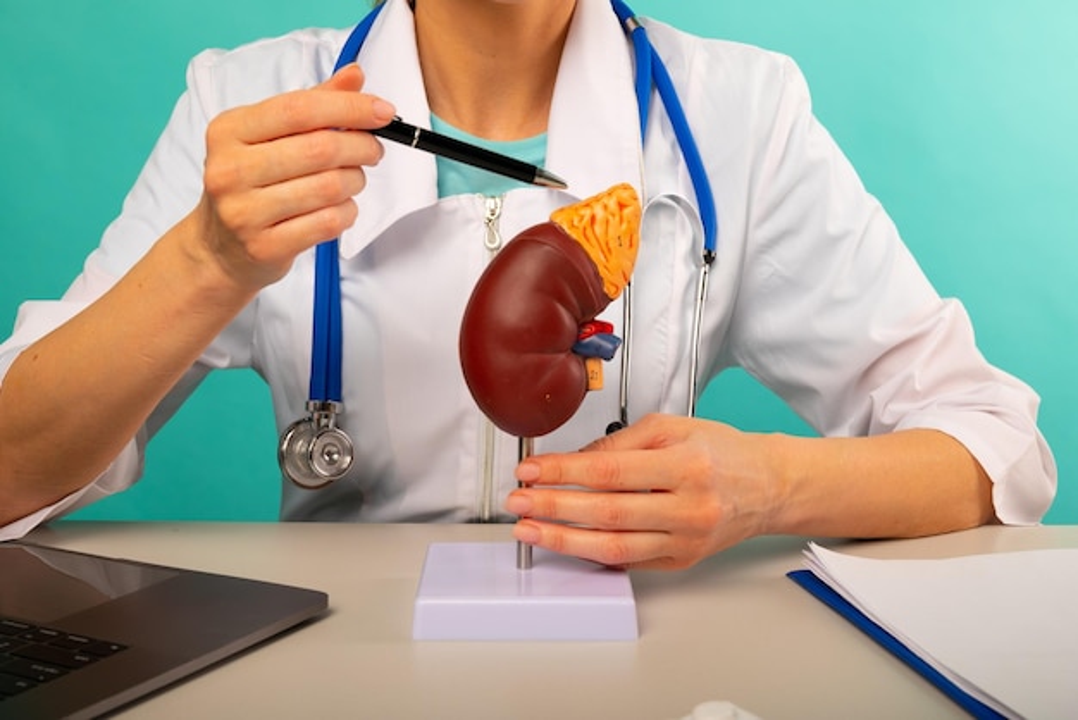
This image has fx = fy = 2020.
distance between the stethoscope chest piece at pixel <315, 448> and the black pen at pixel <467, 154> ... 26.0 cm.
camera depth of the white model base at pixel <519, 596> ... 109.3 cm.
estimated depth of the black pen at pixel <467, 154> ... 114.4 cm.
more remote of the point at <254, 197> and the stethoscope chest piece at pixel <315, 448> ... The stethoscope chest piece at pixel <315, 448>.
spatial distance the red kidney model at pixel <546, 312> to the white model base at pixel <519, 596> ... 15.6 cm.
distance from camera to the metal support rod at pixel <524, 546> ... 114.5 cm.
